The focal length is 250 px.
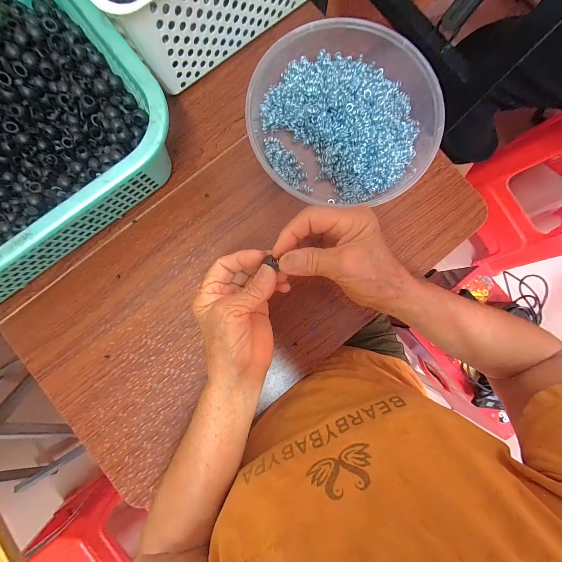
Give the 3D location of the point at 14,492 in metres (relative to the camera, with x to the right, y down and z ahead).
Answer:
(-0.733, 0.582, 0.690)

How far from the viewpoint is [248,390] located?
8.51 inches

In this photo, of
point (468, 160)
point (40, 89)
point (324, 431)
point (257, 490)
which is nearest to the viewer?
point (257, 490)

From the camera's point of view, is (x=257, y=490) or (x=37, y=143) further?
(x=37, y=143)

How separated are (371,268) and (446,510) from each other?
16.1 centimetres

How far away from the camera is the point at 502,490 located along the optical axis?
15.8 centimetres

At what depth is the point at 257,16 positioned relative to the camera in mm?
307

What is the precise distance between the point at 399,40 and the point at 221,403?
0.441 m

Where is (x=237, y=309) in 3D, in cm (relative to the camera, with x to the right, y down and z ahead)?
(-3.6, 2.4, 20.8)

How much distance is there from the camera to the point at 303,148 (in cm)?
32.9

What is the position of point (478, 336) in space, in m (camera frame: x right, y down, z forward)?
(0.182, 0.051, 0.231)

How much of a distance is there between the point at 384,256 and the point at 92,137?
0.320 m

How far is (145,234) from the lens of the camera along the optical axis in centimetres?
31.6

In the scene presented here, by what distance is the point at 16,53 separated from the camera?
25.8cm

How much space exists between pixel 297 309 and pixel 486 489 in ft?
0.698

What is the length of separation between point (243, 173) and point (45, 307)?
29.4cm

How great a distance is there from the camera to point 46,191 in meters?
0.260

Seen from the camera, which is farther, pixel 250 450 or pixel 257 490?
pixel 250 450

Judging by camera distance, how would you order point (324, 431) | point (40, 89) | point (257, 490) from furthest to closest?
point (40, 89) → point (324, 431) → point (257, 490)

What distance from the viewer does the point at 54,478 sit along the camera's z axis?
76.3 centimetres

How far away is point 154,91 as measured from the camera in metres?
0.224

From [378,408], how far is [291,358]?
0.108 metres

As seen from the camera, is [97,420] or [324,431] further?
[97,420]
